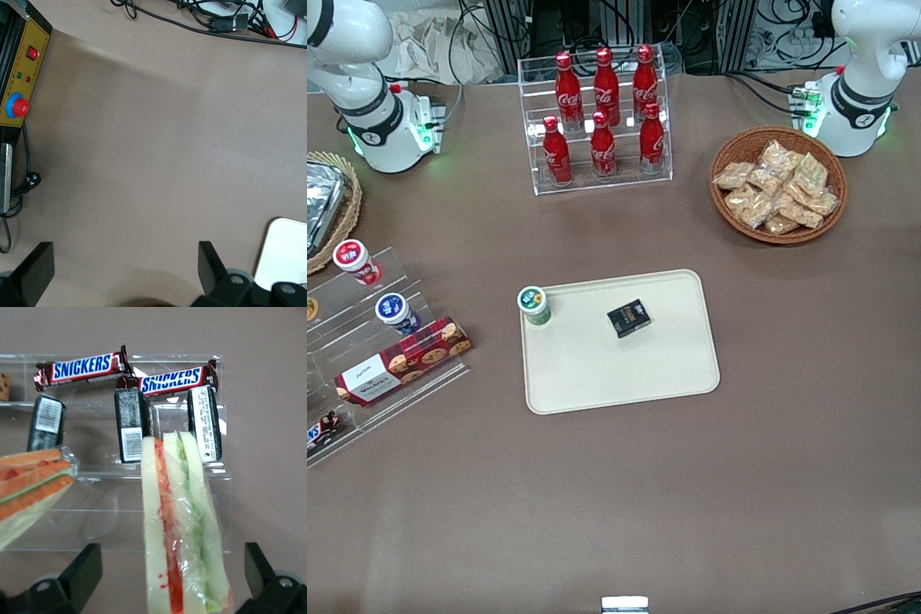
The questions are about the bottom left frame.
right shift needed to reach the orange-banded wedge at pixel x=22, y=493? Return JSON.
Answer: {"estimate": false}
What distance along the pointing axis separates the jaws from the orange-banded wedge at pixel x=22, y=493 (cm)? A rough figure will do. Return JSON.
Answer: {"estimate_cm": 4}
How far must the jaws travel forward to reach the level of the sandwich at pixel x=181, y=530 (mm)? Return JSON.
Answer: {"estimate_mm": 9}
